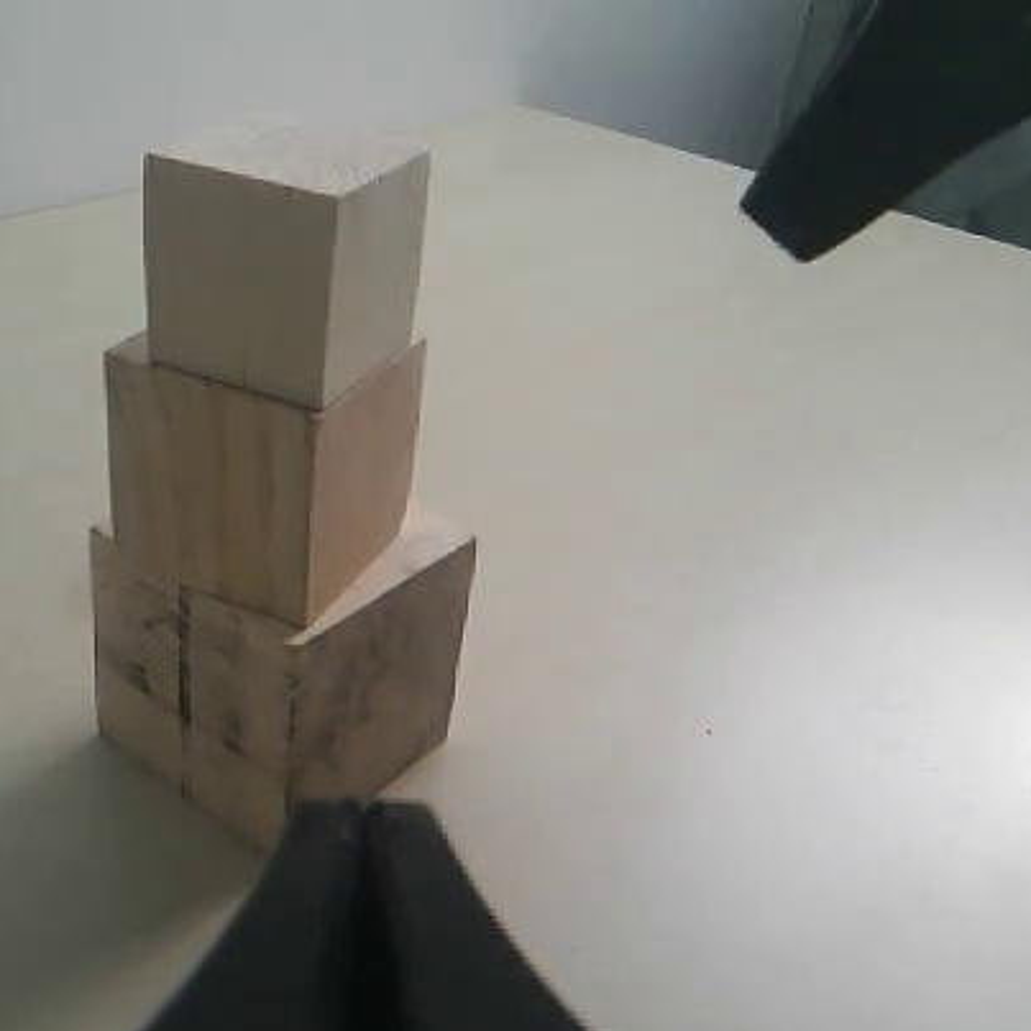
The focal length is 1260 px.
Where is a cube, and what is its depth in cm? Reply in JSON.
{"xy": [282, 228], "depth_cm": 26.8}
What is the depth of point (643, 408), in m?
0.621
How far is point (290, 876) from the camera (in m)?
0.098
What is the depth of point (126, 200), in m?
0.819
